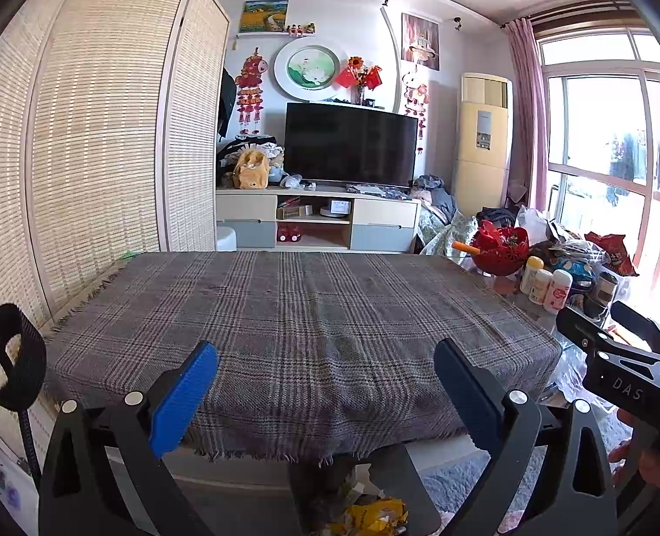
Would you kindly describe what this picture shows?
A gripper is held in front of a cloth-covered table in a bright living room, with a television on a low cabinet, wall decorations and a cluttered side area by the window.

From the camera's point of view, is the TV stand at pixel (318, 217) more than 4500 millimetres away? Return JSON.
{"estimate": false}

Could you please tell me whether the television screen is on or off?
It appears to be off

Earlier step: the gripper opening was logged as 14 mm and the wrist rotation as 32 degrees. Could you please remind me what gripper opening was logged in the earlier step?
14 mm

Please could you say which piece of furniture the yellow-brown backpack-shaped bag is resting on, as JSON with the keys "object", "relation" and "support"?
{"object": "yellow-brown bag", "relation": "on", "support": "TV cabinet"}

